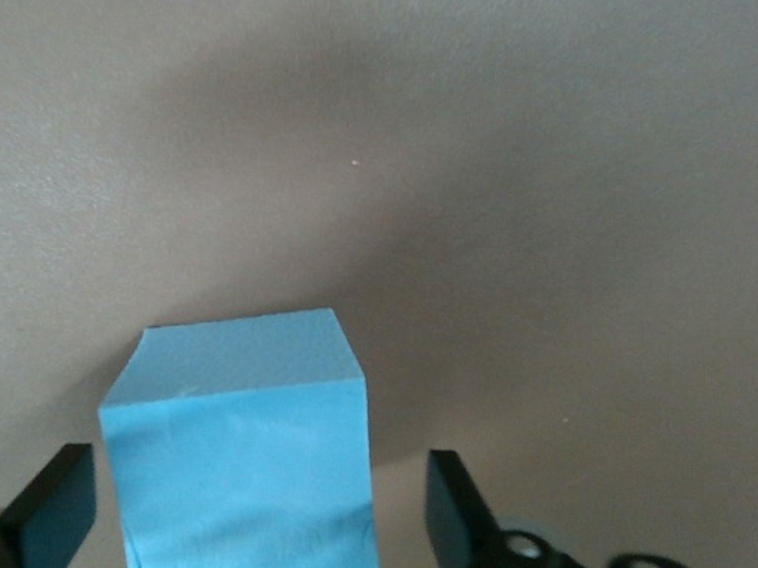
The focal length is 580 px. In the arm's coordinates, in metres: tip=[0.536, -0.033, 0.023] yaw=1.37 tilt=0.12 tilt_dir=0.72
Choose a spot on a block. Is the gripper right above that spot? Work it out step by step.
Block: pixel (239, 485)
Going straight down, the gripper lands at: (261, 484)
Gap right in the image ~ -0.006 m
Gap up in the image ~ 0.019 m
Image right, in the arm's axes = (cos(yaw), sin(yaw)) = (cos(1.37), sin(1.37)) = (0.199, 0.980)
Image up, in the arm's axes = (-sin(yaw), cos(yaw)) = (-0.980, 0.199)
Move = gap right * image right + gap up * image up = -0.006 * (0.199, 0.980) + 0.019 * (-0.980, 0.199) = (-0.020, -0.002) m
New position = tip + move = (0.536, -0.033) + (-0.020, -0.002) = (0.516, -0.035) m
Distance to move = sqrt((-0.020)**2 + (-0.002)**2) = 0.02010 m
Lined up (within 0.02 m)? 0.02010 >= 0.02, so no
